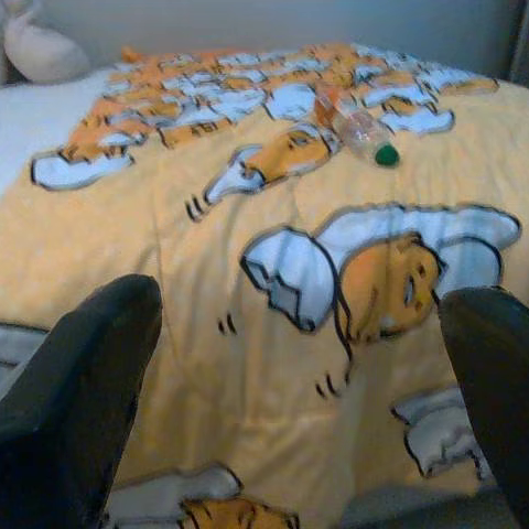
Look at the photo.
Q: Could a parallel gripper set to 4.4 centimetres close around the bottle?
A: nope
